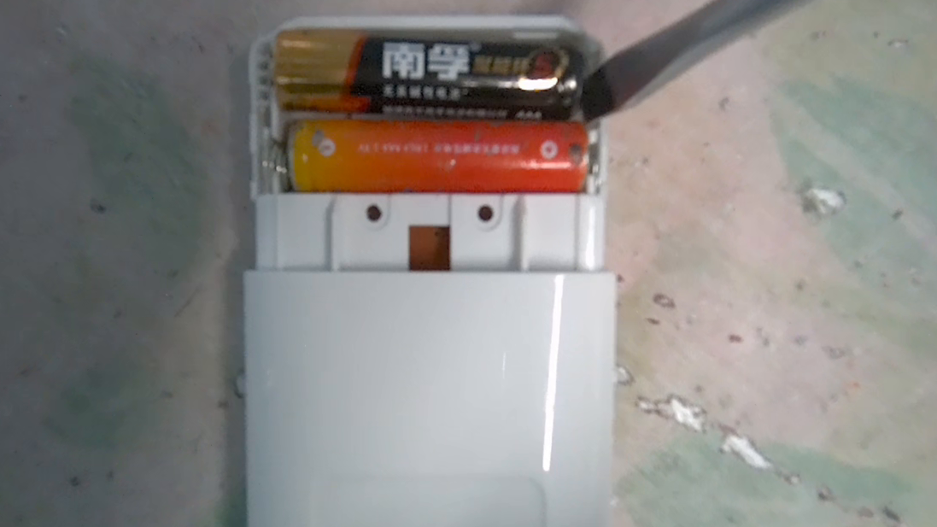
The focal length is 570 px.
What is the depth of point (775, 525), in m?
0.10
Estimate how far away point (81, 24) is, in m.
0.10
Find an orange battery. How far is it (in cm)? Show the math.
Pixel: (440, 157)
Edge pixels: (288, 154), (589, 159)
Size in pixels = √((589 - 288)² + (159 - 154)²) = 301 px
Actual size ≈ 4.4 cm
Distance from the camera = focal length · actual size / size in pixels = 570 · 4.4 / 301 = 8.3 cm
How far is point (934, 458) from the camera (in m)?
0.10
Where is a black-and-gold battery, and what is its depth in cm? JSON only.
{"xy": [427, 72], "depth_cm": 8.2}
